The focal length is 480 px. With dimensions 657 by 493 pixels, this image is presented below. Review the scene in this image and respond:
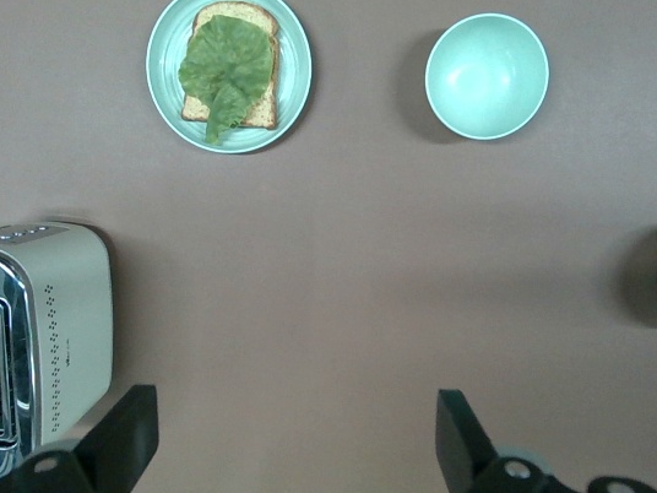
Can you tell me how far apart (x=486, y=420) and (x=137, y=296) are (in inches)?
19.78

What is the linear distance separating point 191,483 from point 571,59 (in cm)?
76.2

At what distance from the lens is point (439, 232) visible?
23.88 inches

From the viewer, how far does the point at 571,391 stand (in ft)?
2.087

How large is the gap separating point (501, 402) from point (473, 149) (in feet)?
1.120

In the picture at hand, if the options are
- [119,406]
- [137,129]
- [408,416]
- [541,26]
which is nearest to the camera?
[119,406]

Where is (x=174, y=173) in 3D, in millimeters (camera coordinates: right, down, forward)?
(-199, -94, 610)

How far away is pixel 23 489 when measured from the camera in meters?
0.098

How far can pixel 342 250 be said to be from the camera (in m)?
0.617

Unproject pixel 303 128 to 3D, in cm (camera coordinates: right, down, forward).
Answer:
(-3.1, -14.8, 59.1)

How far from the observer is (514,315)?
2.038 feet

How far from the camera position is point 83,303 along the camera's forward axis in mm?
558

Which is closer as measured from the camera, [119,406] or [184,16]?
[119,406]

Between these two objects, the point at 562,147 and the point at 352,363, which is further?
the point at 352,363

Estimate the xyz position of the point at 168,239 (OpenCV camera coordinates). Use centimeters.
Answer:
(-21.1, -0.9, 62.7)

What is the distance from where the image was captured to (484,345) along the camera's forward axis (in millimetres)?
631

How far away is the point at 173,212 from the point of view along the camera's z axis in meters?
0.620

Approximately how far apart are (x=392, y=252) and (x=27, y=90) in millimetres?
513

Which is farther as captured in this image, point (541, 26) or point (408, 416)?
point (408, 416)

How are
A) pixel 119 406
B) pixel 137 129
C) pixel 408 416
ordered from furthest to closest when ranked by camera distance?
1. pixel 408 416
2. pixel 137 129
3. pixel 119 406

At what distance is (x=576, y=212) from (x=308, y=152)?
1.133 ft

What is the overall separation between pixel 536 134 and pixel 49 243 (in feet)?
1.914

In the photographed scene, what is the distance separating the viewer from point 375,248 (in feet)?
2.015
